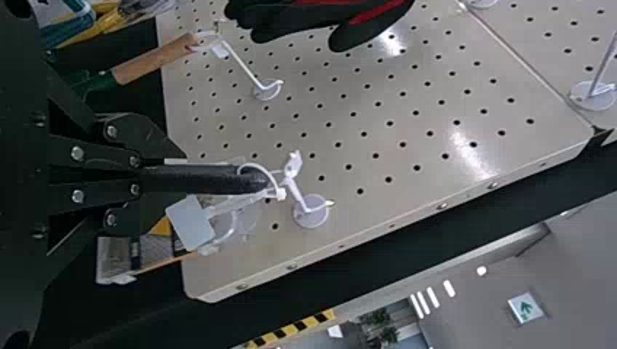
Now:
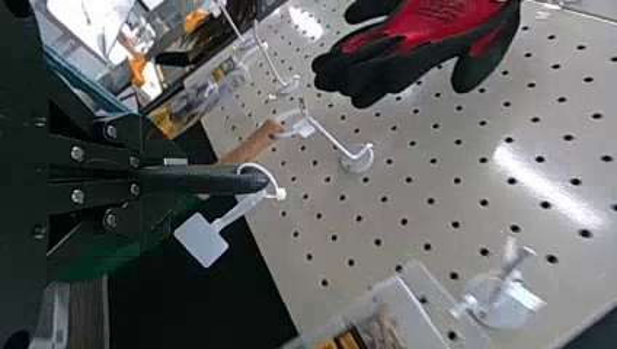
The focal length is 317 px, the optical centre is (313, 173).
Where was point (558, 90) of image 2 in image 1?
[429, 76]
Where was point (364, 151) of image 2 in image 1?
[273, 85]
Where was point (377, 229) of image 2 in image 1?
[258, 146]
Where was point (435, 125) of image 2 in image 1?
[334, 79]
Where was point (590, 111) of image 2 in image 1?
[439, 97]
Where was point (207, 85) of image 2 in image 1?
out of view
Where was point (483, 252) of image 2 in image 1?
[322, 178]
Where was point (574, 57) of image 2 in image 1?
[453, 53]
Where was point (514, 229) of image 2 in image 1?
[348, 167]
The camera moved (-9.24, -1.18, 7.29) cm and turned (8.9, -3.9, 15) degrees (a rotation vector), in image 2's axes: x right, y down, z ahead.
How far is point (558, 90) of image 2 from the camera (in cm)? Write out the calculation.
In image 1: (429, 76)
Lens distortion: small
Corrected for the turn = (429, 76) rotated by (-8.9, 3.9, -15) degrees = (426, 97)
Disparity in x = 426 - 558 = -132 px
Pixels from centre = 426 - 313 = 113 px
Depth = (focal length * move right - pixels from centre * move ahead) / disparity = (317 * (-9.24) - 113 * 7.29) / (-132) = (-2929.08 - 823.77) / (-132) = -3752.85 / (-132) = 28.4 cm
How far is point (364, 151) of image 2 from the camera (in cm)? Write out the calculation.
In image 1: (273, 85)
Lens distortion: small
Corrected for the turn = (273, 85) rotated by (-8.9, 3.9, -15) degrees = (281, 146)
Disparity in x = 281 - 364 = -83 px
Pixels from centre = 281 - 313 = -32 px
Depth = (focal length * move right - pixels from centre * move ahead) / disparity = (317 * (-9.24) - (-32) * 7.29) / (-83) = (-2929.08 - (-233.28)) / (-83) = -2695.8 / (-83) = 32.5 cm
